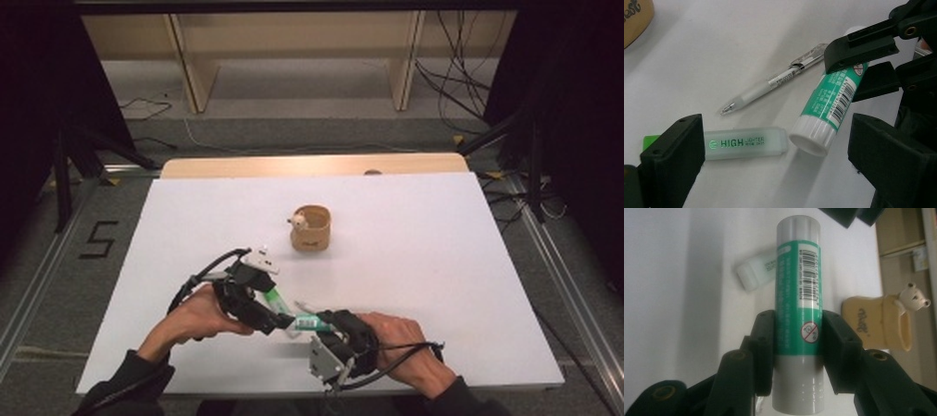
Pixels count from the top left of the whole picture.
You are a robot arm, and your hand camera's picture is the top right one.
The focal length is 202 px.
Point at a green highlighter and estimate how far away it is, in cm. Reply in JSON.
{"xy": [742, 144], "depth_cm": 17.1}
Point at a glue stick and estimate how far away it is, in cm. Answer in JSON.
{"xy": [829, 102], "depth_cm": 12.0}
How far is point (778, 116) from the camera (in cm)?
19.7
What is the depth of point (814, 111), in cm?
11.9
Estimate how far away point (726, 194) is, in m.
0.169
